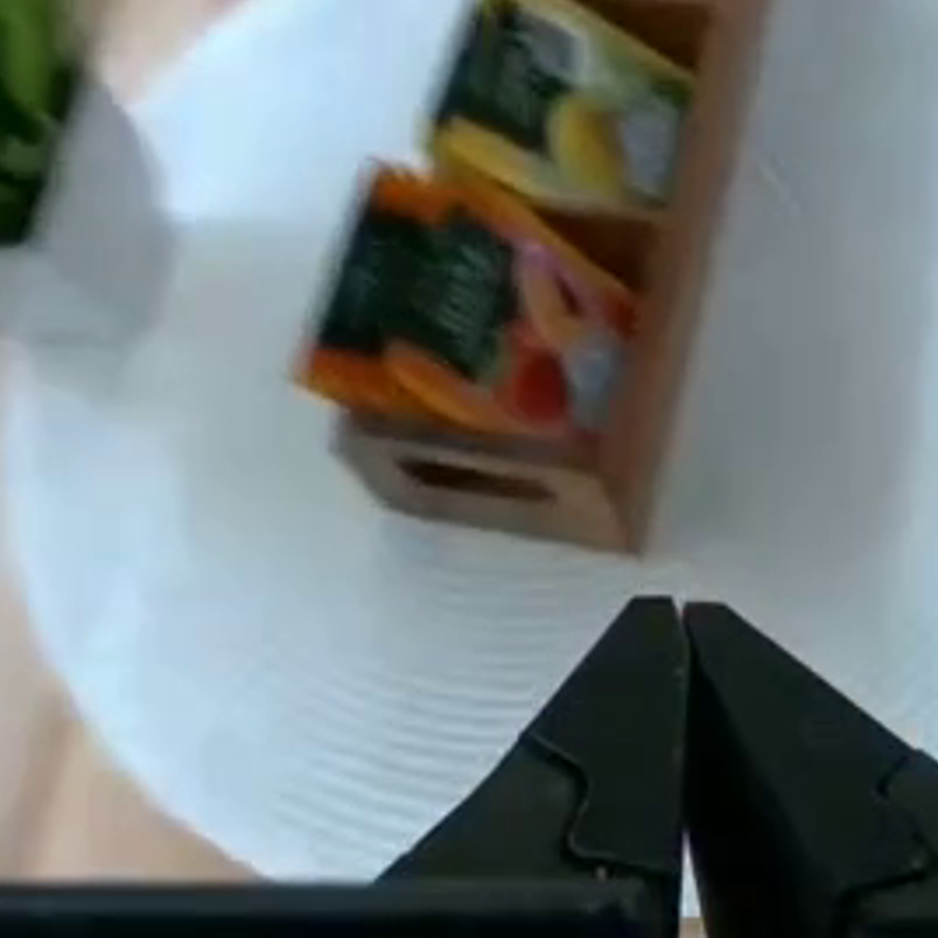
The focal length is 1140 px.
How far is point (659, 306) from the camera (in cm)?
31.7
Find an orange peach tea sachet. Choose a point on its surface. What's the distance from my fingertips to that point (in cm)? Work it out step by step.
Where the fingertips would meet: pixel (701, 663), depth ≈ 11.0 cm
Orange peach tea sachet: pixel (474, 330), depth ≈ 29.3 cm
Forward = object depth − fingertip depth = 29.3 − 11.0 = 18.3 cm
Right of the fingertips ≈ -4.1 cm
Down from the fingertips ≈ -5.4 cm
Total distance = √(forward² + right² + down²) = √(18.3² + (-4.1)² + (-5.4)²) = 19.5 cm
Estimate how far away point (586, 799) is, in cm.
6.7
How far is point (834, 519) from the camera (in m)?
0.322
